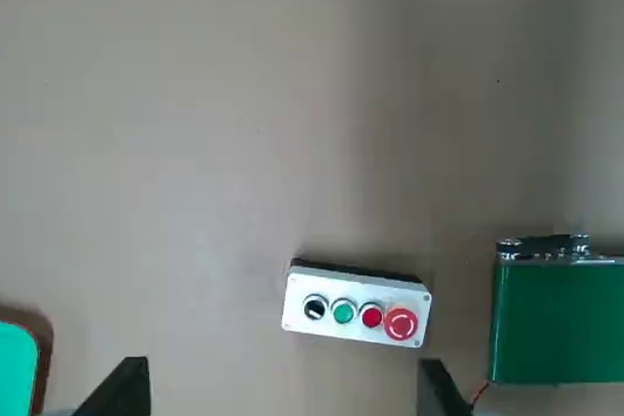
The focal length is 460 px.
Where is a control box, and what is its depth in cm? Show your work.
Pixel: (341, 302)
Endpoints: (286, 294), (428, 314)
Size in pixels = sqrt((428 - 286)**2 + (314 - 294)**2) = 143 px
Physical size ~ 16.8 cm
Distance = focal length * physical size / size in pixels = 460 * 16.8 / 143 = 54.0 cm
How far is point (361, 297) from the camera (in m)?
0.532
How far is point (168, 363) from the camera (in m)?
0.618
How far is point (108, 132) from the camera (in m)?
0.563
